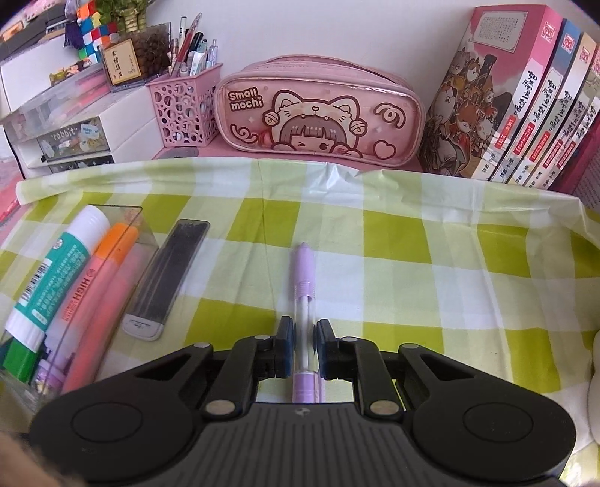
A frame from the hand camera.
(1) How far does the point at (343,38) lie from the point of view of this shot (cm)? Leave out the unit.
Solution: 26.0
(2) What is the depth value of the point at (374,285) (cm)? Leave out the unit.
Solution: 19.8
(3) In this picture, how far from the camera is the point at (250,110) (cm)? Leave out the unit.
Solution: 26.6
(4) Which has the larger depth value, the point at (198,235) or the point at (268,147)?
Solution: point at (268,147)
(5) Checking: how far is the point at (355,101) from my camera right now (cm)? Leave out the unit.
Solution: 24.5
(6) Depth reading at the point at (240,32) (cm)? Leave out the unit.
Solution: 26.5
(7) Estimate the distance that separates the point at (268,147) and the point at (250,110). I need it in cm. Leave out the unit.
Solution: 4.9
